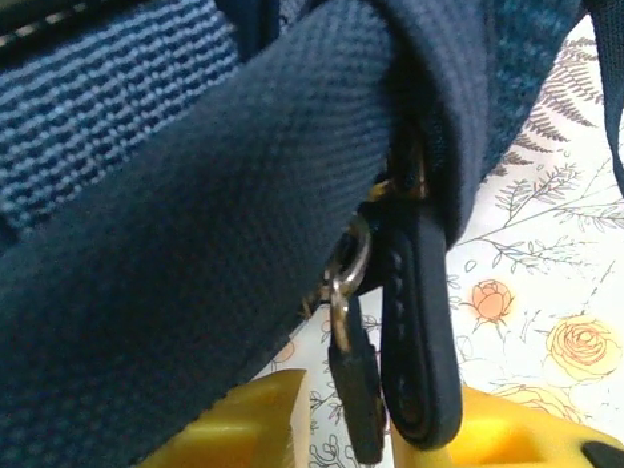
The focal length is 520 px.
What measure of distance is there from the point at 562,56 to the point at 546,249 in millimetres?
158

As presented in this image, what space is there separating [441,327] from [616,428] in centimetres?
15.0

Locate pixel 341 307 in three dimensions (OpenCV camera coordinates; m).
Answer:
(0.004, 0.010, 0.075)

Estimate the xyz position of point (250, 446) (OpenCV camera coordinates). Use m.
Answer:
(-0.008, 0.028, 0.070)

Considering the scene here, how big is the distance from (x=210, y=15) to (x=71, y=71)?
14 mm

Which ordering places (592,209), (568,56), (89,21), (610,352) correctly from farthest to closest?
(568,56) > (592,209) > (610,352) > (89,21)

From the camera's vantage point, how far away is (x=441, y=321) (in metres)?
0.06

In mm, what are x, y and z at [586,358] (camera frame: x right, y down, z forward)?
(103, 47, 191)

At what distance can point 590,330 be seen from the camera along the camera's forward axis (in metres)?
0.20

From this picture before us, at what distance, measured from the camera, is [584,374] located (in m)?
0.19

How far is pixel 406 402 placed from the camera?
0.230 ft

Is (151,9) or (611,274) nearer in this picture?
(151,9)

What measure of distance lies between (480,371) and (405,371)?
0.479 feet

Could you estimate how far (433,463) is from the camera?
0.232 feet

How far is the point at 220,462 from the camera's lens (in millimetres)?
63

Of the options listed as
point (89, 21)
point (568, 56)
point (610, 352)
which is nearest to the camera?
point (89, 21)

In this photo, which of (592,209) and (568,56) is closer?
(592,209)

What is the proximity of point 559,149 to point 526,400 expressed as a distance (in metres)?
0.14

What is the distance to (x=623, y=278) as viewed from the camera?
0.680 feet

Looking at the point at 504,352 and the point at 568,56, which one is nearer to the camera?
the point at 504,352

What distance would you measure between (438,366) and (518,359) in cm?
15.2

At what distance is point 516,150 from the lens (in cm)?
27.1

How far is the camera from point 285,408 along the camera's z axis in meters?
0.08
